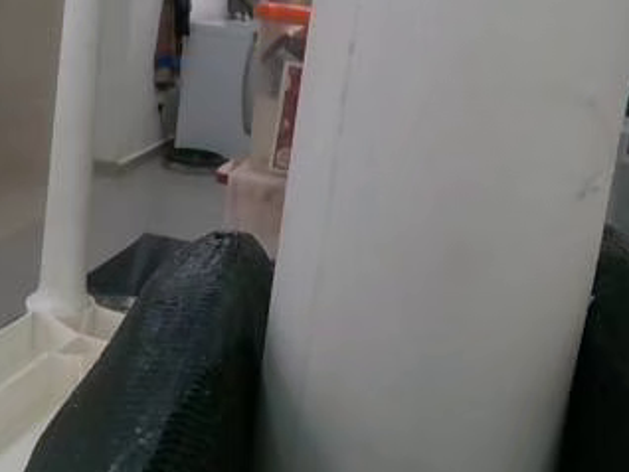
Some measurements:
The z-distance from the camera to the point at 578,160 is 2.6 inches.
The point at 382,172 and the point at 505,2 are 0.7 inches apart.
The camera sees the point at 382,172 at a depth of 2.6 inches.
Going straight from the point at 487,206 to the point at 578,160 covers 0.4 inches.
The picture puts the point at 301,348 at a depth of 2.8 inches.
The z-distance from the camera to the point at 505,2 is 2.4 inches.
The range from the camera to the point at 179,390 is 2.7 inches.
